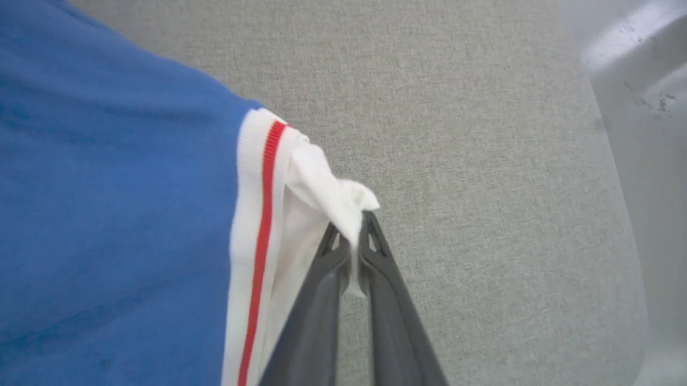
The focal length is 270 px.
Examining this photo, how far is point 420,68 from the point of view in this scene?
0.173 m

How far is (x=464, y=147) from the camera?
0.166 m

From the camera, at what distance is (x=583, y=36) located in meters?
0.207

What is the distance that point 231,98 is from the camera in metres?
0.133

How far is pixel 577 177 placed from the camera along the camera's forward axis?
0.178 m

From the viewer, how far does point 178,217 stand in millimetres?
129

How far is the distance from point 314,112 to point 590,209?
0.194 meters

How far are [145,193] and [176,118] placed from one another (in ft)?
0.132

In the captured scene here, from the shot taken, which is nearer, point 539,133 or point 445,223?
point 445,223

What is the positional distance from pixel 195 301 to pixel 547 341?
0.659ft

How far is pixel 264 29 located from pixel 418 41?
0.330 ft

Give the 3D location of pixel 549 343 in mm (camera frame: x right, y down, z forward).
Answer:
(124, 92, 155)

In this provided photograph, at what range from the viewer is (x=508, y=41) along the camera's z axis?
0.191 m

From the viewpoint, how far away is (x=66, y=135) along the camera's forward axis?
13.0 centimetres

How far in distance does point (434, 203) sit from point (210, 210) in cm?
12.2

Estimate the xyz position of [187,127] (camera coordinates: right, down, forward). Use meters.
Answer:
(-0.079, -0.032, 0.132)

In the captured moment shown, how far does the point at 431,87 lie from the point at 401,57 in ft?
0.090

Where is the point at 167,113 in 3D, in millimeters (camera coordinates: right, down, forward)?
(-89, -39, 131)

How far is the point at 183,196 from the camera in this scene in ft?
0.428

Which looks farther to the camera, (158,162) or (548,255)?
(548,255)

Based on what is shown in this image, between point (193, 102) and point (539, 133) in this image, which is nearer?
point (193, 102)
